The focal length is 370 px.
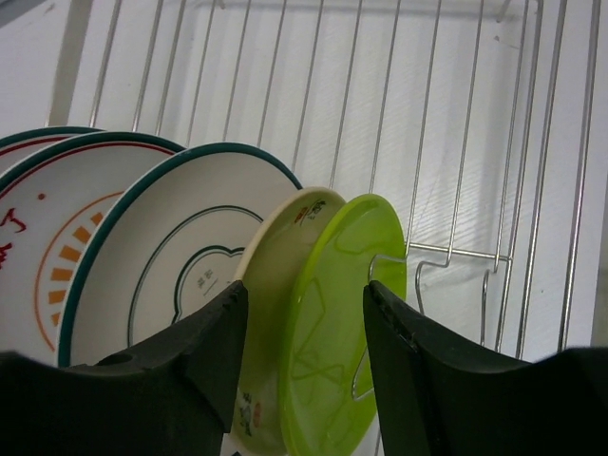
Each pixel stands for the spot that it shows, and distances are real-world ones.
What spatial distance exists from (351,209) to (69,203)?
5.33 inches

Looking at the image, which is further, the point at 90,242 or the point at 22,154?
the point at 22,154

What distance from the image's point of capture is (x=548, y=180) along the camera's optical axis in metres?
0.262

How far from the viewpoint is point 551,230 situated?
258 mm

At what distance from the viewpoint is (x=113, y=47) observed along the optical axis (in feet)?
1.094

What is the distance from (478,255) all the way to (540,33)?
177mm

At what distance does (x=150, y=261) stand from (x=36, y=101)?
0.943 ft

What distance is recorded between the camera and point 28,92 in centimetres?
34.3

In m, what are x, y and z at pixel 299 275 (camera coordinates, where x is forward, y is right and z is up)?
(0.150, -0.003, -0.018)

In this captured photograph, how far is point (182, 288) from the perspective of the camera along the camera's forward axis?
17.9cm

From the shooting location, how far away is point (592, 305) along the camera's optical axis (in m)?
0.249

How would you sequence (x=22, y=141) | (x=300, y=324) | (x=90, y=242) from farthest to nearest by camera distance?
(x=22, y=141), (x=300, y=324), (x=90, y=242)

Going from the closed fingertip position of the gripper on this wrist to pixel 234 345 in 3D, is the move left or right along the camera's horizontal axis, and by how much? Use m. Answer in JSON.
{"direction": "left", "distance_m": 0.021}

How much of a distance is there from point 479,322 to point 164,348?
236 mm

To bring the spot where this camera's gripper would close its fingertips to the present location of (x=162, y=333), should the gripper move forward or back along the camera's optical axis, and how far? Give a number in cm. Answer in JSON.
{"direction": "back", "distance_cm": 5.6}

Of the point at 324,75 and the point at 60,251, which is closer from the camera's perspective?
the point at 60,251

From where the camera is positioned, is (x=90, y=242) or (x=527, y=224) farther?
(x=527, y=224)

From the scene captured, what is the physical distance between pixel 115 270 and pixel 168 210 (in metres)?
0.034

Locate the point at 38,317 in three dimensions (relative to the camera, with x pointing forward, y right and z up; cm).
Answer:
(17.5, -12.8, -4.1)

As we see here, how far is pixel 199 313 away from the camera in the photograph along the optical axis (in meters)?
0.108

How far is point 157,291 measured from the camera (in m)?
0.167

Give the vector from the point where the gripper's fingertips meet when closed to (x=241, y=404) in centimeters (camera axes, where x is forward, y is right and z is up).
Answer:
(1.2, -2.7, -5.2)

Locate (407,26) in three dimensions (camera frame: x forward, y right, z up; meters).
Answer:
(0.290, 0.077, 0.160)

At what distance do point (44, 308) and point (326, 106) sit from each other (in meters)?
0.227

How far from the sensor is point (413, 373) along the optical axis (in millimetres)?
75

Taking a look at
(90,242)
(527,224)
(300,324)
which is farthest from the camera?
(527,224)

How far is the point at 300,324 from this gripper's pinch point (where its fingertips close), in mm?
14
